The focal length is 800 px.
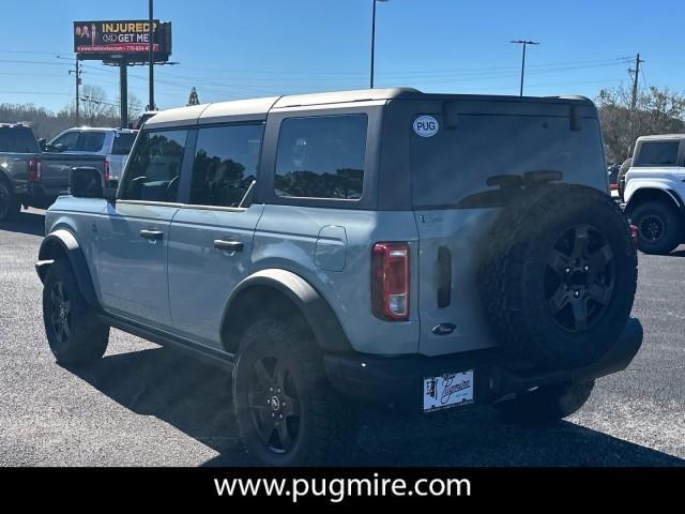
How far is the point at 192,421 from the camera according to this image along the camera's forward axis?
4.93 metres

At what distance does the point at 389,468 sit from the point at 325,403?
0.72 m

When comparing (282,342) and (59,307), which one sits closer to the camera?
(282,342)

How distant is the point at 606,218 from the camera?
12.3 feet

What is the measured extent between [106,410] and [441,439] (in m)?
2.13

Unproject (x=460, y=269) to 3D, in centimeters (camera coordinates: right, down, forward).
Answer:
(54, 6, 364)

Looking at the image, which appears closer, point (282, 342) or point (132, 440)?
point (282, 342)

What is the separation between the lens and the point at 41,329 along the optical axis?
24.2 feet

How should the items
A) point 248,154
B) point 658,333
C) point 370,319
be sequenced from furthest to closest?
point 658,333 → point 248,154 → point 370,319

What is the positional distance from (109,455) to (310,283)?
1.58m

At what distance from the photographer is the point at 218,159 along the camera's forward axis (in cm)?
464

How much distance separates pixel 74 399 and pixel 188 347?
3.63 ft

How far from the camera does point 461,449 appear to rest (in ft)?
14.8

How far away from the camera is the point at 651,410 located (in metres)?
5.20

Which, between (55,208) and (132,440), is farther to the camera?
(55,208)

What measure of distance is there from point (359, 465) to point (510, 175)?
5.55 ft

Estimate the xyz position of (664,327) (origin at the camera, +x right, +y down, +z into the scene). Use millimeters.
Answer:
(3142, 685, 7789)

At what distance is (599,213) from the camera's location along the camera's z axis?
3703 millimetres

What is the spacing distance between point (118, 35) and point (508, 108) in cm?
5253

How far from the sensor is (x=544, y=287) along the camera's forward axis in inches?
140

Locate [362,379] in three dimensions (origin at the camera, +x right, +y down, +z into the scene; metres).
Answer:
(0.09, 0.54, 3.48)

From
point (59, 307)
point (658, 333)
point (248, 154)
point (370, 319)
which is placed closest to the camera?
point (370, 319)

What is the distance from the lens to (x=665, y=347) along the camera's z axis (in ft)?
22.7
